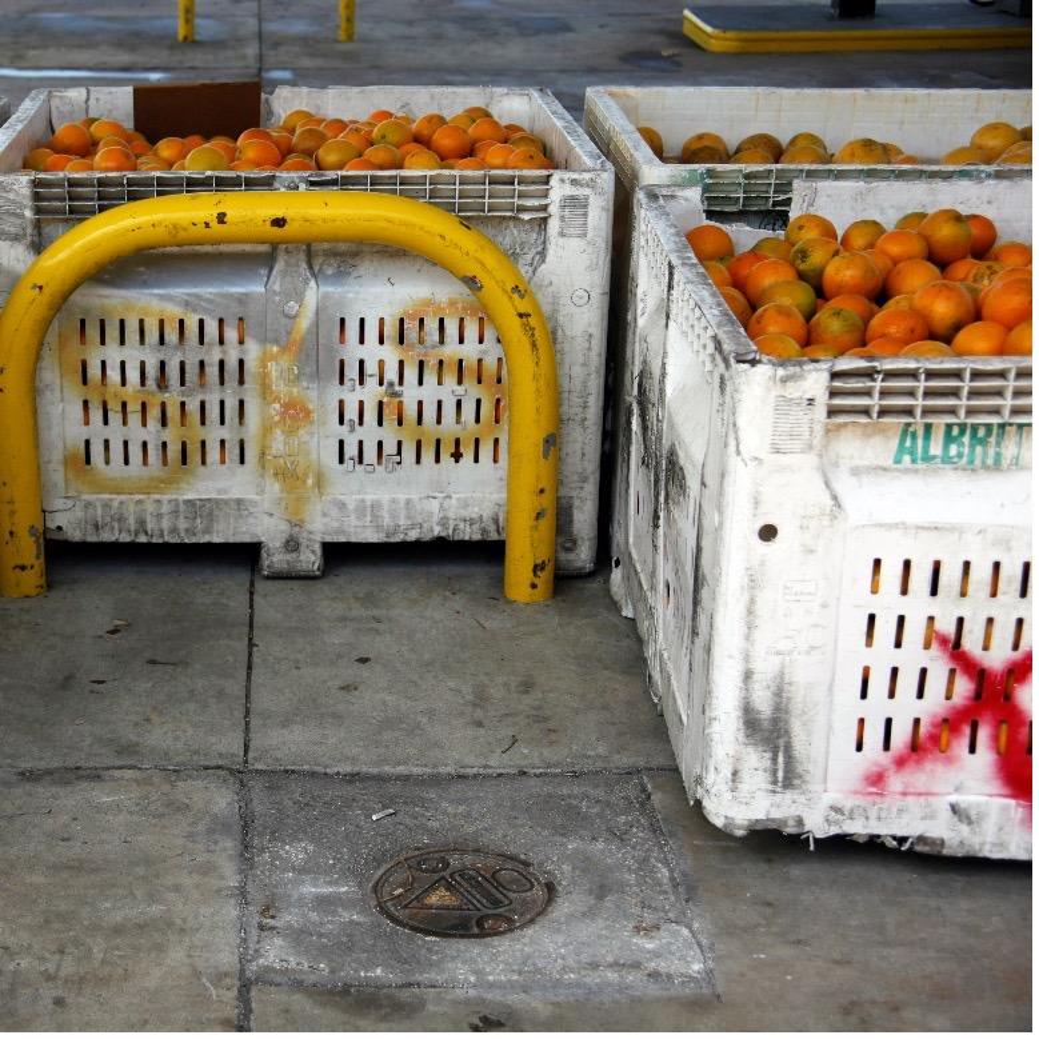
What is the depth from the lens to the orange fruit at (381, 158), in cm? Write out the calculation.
Edges: (361, 157), (400, 157)
True size parallel to the image plane: about 11.3 cm
Apparent size = 400 - 361 = 39 px
Focal length: about 1660 px
Depth = focal length * true size / apparent size = 1660 * 11.3 / 39 = 481.0 cm
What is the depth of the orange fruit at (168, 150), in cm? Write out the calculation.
Edges: (153, 150), (188, 150)
True size parallel to the image plane: about 10.5 cm
Apparent size = 188 - 153 = 35 px
Depth = focal length * true size / apparent size = 1660 * 10.5 / 35 = 498.0 cm
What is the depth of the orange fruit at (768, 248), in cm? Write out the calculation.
Edges: (750, 249), (790, 255)
True size parallel to the image plane: about 10.2 cm
Apparent size = sqrt((790 - 750)^2 + (255 - 249)^2) = 40 px
Depth = focal length * true size / apparent size = 1660 * 10.2 / 40 = 423.3 cm
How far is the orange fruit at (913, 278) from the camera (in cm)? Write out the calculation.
Edges: (886, 296), (940, 270)
True size parallel to the image plane: about 14.1 cm
Apparent size = sqrt((940 - 886)^2 + (296 - 270)^2) = 60 px
Depth = focal length * true size / apparent size = 1660 * 14.1 / 60 = 390.1 cm
